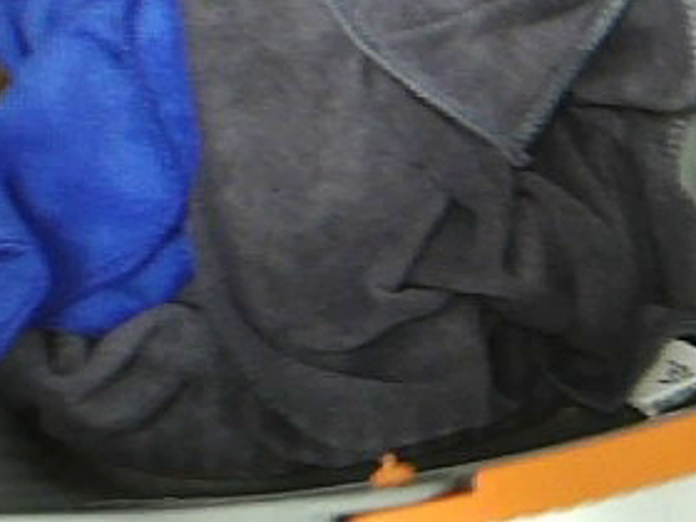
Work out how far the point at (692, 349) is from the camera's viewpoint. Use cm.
37.1
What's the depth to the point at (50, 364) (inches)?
14.5
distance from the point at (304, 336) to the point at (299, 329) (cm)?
0.3
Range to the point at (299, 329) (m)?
0.361
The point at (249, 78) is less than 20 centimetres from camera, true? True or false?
false
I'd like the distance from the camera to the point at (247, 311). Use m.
0.366
